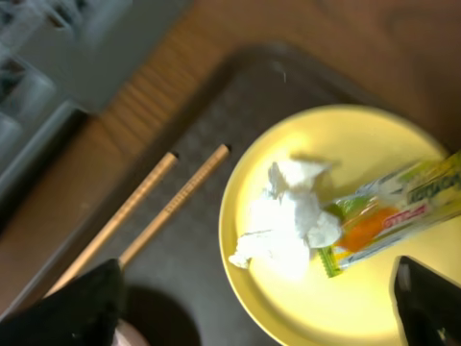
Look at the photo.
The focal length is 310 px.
how far is the yellow plate at pixel column 320, row 310 in front of gripper along the direction its pointing
~9cm

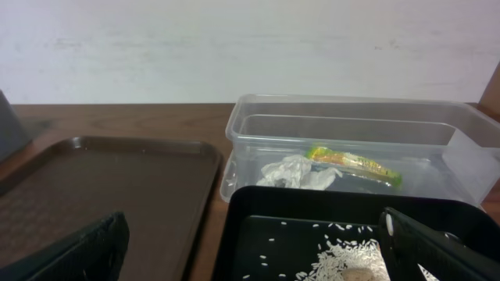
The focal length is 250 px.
how far is the brown tray at pixel column 96, row 176 in front of gripper along the direction its pointing
~25cm

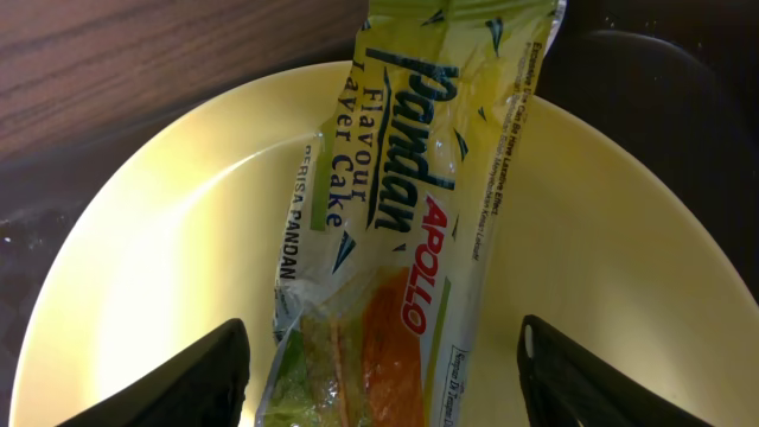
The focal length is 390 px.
how far is the yellow plate at pixel column 612, row 266 in front of gripper along the direction its pointing
~1cm

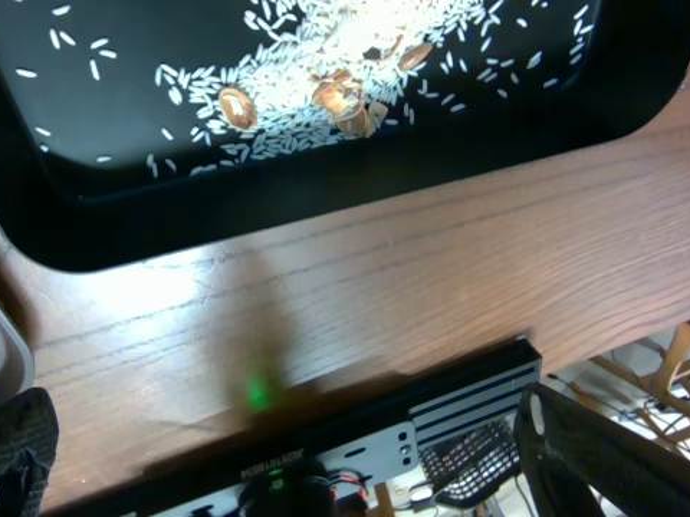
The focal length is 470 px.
how far is the black tray at pixel column 89, row 217 in front of gripper along the direction its pointing
~11cm

